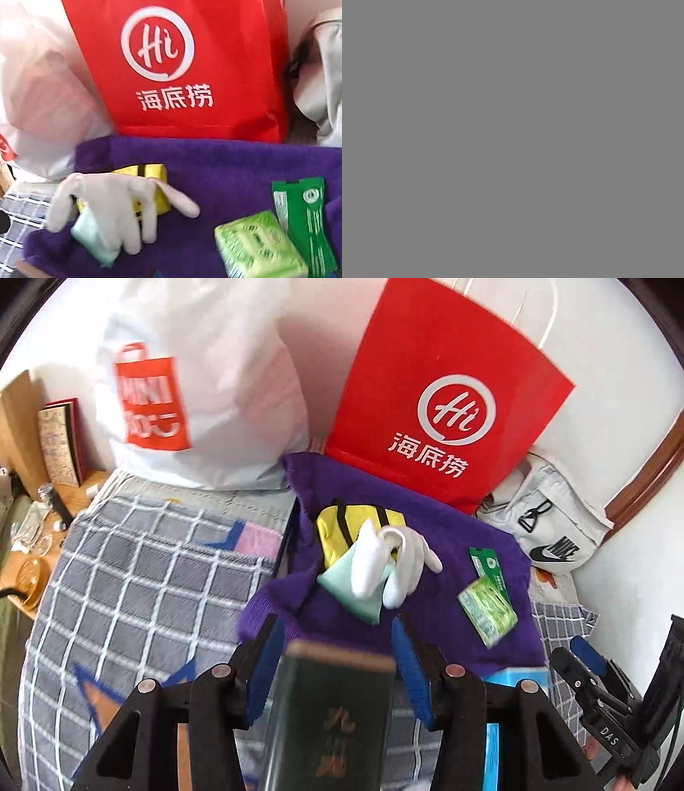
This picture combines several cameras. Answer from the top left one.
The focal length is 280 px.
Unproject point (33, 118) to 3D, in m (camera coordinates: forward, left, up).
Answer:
(0.345, 0.189, 0.037)

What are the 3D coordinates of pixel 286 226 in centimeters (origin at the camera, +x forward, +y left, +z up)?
(22.2, -10.2, -7.7)

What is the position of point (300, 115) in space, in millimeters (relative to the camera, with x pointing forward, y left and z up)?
(346, -172, 37)

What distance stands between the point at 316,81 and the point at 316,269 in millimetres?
192

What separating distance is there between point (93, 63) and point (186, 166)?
6.91 inches

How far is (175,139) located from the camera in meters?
0.341

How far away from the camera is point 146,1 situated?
0.834 ft

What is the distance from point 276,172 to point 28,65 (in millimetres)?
347

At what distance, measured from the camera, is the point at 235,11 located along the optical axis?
22.7cm

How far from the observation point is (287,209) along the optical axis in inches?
9.33

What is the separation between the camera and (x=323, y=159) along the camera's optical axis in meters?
0.249

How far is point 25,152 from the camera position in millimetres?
365

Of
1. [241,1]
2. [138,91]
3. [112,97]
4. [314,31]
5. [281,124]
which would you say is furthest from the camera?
[112,97]

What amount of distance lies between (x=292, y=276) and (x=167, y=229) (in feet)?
0.462

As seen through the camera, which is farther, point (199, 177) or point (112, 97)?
point (112, 97)

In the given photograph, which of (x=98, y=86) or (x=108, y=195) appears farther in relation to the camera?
(x=98, y=86)

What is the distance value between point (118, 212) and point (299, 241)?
17.0 cm

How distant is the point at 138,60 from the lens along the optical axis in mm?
302

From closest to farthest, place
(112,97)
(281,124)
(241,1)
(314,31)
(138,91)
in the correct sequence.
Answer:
(241,1) < (314,31) < (281,124) < (138,91) < (112,97)

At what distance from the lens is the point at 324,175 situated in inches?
9.65

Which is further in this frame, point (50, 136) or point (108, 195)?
point (50, 136)

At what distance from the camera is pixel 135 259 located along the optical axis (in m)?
0.253

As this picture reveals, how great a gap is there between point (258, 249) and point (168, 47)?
0.689ft
